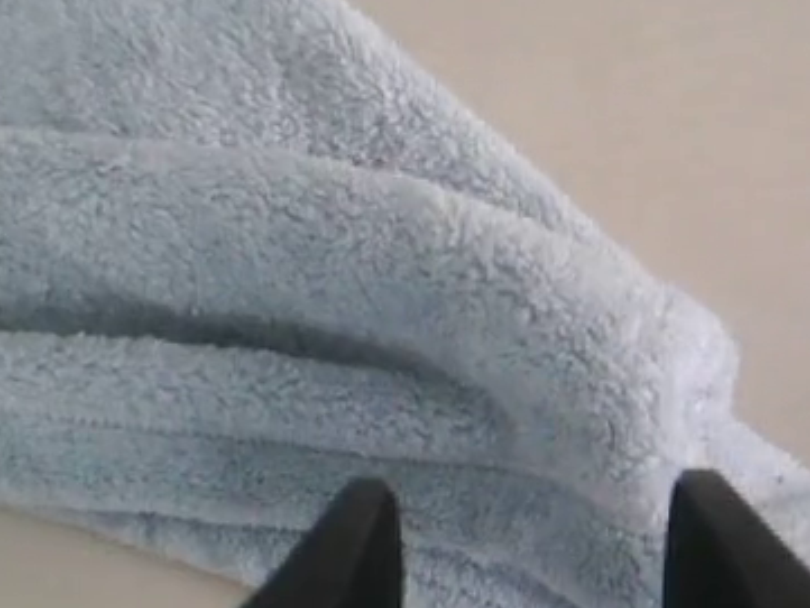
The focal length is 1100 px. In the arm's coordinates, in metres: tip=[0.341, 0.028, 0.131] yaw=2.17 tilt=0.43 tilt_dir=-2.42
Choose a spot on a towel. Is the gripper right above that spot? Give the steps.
Towel: at (180, 263)
Spot straight below the gripper: (551, 452)
Error right in the picture ≈ -0.083 m
Error up in the picture ≈ 0.041 m
Picture right, in the arm's axes = (cos(yaw), sin(yaw)) = (cos(2.17), sin(2.17)) = (-0.564, 0.826)
Picture up, in the arm's axes = (-sin(yaw), cos(yaw)) = (-0.826, -0.564)
Move = error right × picture right + error up × picture up = -0.083 × (-0.564, 0.826) + 0.041 × (-0.826, -0.564) = (0.013, -0.092) m
Goal = tip + move = (0.341, 0.028) + (0.013, -0.092) = (0.354, -0.064) m
Distance to move = √(0.013² + (-0.092)²) = 0.093 m
Lined up (within 0.02 m)? 0.093 ≥ 0.02, so no
